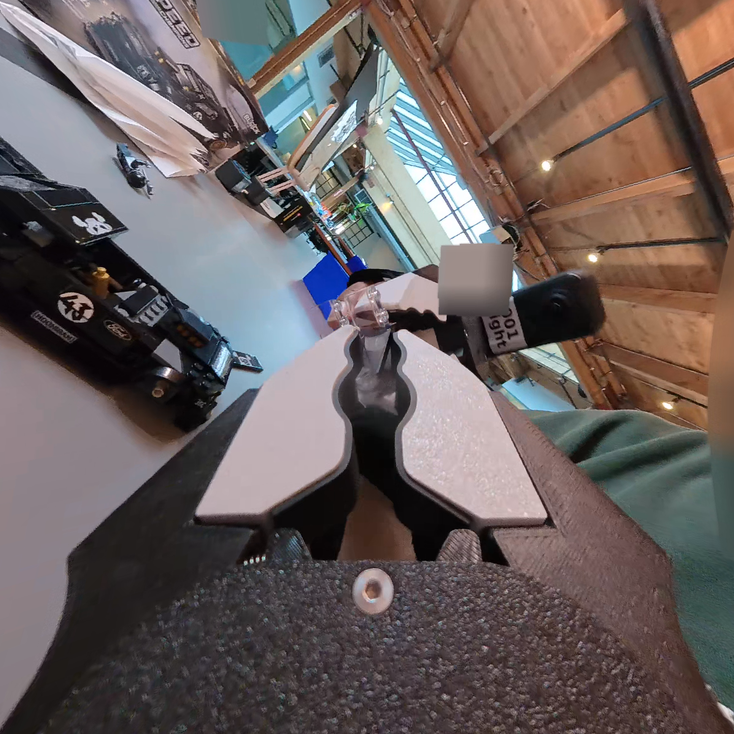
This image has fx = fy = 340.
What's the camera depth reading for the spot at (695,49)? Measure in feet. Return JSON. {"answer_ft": 6.7}
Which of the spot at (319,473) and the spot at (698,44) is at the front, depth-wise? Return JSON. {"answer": "spot at (319,473)"}
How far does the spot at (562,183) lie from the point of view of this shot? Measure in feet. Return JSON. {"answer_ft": 12.7}
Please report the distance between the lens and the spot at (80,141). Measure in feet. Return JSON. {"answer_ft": 0.9}
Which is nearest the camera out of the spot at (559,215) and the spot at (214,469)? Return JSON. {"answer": "spot at (214,469)"}
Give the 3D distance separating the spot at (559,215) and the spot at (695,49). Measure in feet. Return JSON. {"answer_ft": 6.5}
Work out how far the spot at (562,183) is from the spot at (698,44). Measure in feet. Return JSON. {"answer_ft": 6.2}
